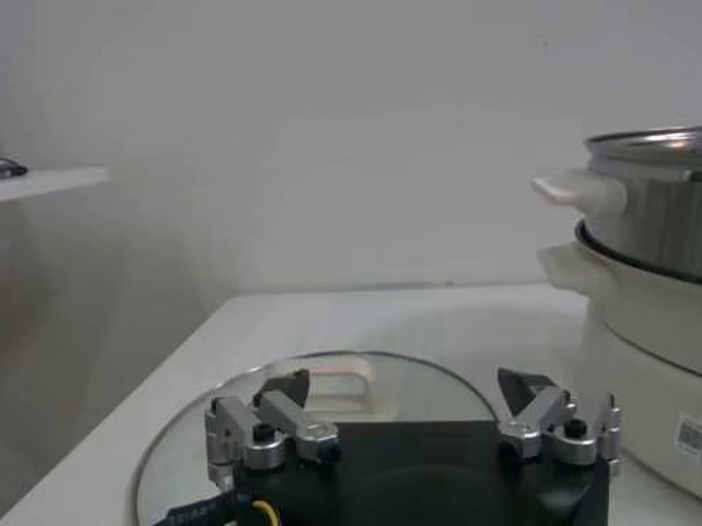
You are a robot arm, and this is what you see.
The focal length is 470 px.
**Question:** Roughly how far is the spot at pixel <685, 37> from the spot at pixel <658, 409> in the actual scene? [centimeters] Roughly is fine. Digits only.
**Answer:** 52

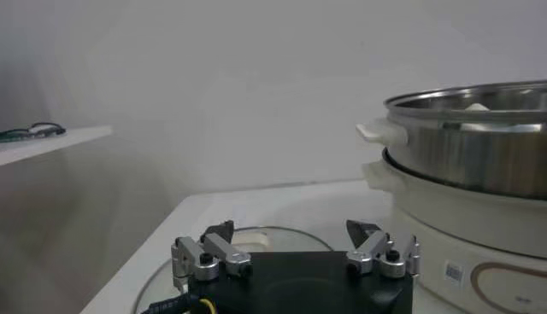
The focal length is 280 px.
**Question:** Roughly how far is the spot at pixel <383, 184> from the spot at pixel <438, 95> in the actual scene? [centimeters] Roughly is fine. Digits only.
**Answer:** 21

